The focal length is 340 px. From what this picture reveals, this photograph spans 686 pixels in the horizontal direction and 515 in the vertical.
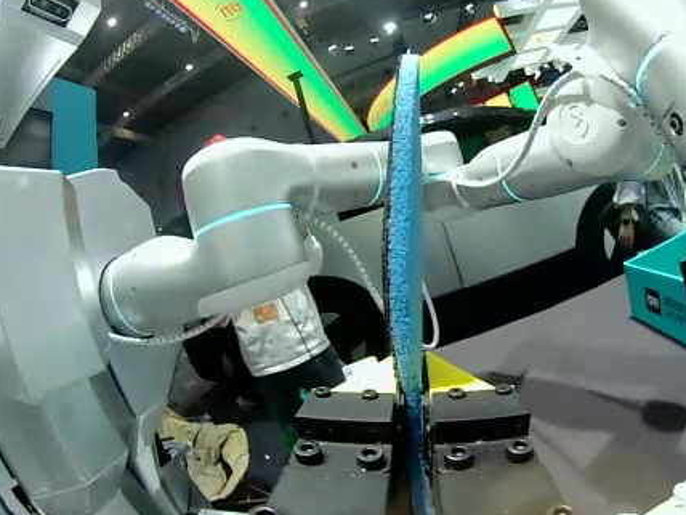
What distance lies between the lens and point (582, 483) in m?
0.284

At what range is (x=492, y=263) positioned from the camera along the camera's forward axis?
2.471 meters

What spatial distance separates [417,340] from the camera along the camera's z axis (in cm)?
9.3

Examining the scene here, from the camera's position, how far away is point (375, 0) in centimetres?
501.9

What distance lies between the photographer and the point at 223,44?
506.9cm

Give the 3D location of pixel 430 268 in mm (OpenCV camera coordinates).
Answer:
(671, 89, 2572)

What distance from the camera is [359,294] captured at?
9.100ft

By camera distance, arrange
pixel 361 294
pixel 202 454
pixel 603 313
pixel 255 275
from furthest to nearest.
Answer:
1. pixel 361 294
2. pixel 202 454
3. pixel 603 313
4. pixel 255 275

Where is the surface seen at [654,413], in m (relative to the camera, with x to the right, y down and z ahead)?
(0.436, 0.250, 0.301)

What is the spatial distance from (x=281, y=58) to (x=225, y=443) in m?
6.353

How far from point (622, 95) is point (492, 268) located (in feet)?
8.149

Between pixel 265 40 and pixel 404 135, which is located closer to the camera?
pixel 404 135

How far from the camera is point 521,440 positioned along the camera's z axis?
66mm

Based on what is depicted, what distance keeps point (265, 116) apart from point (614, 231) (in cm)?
617.1

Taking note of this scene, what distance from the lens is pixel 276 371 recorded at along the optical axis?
51.23 inches

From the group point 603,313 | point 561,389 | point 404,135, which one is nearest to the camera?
point 404,135

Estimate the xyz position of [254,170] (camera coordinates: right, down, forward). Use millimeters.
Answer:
(-102, -94, 363)

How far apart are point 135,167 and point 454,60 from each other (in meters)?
6.901

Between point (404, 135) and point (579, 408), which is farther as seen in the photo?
point (579, 408)

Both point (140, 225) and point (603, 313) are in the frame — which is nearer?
point (140, 225)

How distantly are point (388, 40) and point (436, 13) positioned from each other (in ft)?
3.744

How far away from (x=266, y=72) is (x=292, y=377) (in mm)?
6197

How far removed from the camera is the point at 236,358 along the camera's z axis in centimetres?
326.2
